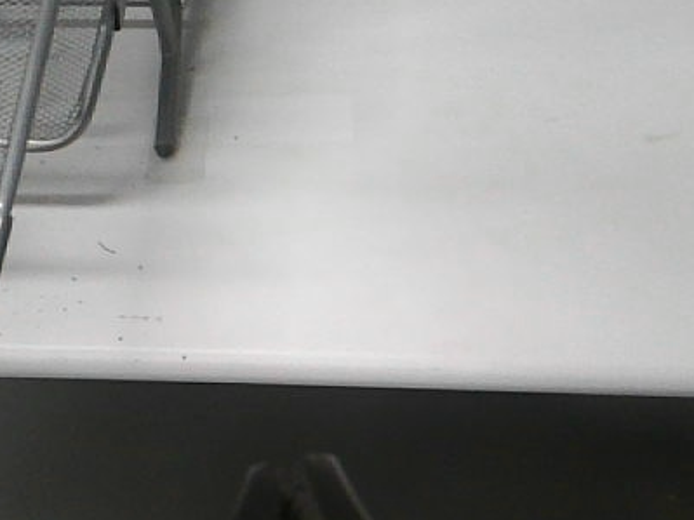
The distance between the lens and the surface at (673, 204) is 16.3 inches.
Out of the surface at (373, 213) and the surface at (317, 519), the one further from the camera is the surface at (373, 213).
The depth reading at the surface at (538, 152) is 17.0 inches.
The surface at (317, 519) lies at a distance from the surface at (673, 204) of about 14.2 inches.
